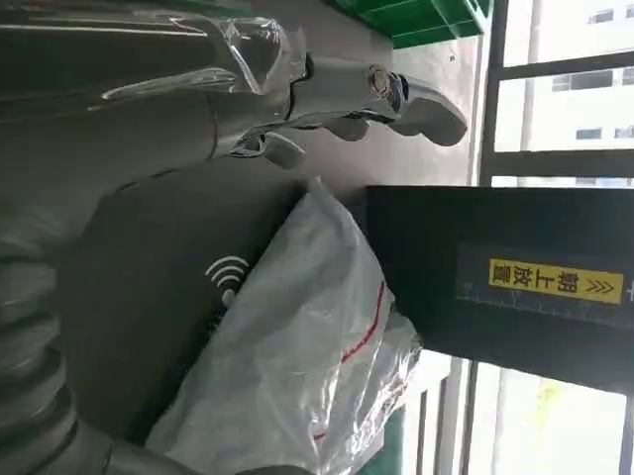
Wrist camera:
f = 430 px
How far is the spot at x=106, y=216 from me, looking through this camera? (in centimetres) 19.4
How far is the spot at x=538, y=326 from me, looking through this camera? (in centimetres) 26.9
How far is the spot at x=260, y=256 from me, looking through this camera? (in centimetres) 28.5
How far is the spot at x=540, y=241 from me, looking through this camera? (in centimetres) 26.7
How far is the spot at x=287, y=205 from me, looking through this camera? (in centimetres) 30.8
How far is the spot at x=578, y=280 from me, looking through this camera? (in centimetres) 25.0
